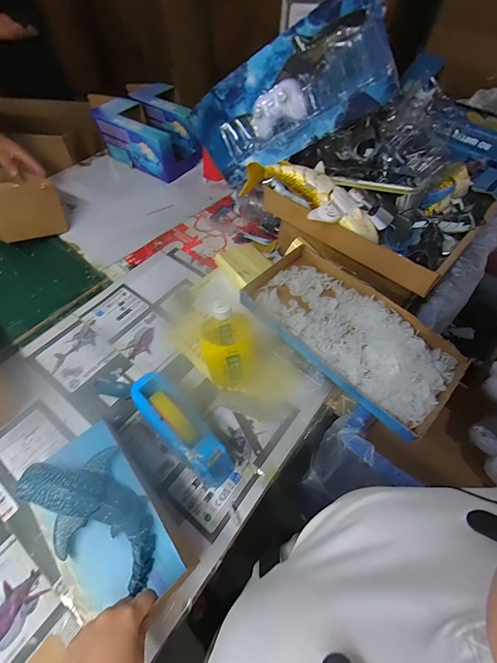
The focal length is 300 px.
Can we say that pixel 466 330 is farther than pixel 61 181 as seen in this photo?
No

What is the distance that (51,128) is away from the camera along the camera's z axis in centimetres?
122.0

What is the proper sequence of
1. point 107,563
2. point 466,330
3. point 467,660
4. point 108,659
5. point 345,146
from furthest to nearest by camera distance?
point 466,330 → point 345,146 → point 107,563 → point 108,659 → point 467,660

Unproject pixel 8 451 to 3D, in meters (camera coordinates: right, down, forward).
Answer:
(-0.429, 0.213, 0.541)

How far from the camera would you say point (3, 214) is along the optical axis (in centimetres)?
77.6

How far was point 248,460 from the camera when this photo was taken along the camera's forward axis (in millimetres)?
537

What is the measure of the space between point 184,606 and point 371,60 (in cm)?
92.6

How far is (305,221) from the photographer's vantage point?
608 millimetres

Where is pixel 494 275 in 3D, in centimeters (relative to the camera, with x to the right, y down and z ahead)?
(74.6, -16.9, 92.0)

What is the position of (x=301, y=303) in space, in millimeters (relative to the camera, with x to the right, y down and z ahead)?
(103, -55, 587)

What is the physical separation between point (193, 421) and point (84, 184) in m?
0.959

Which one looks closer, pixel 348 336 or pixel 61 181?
pixel 348 336

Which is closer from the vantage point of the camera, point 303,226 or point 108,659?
point 108,659

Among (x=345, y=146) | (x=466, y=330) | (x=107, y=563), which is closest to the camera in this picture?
(x=107, y=563)

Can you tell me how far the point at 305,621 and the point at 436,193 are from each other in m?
0.652

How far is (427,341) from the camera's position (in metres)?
0.556

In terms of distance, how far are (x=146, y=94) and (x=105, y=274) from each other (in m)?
0.843

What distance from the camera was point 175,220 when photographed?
937 millimetres

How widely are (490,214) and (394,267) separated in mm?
421

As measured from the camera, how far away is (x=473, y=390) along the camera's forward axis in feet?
2.457

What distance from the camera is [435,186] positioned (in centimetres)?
57.4

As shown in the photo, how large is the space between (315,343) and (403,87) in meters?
0.640

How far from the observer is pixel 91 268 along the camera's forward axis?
2.637 feet
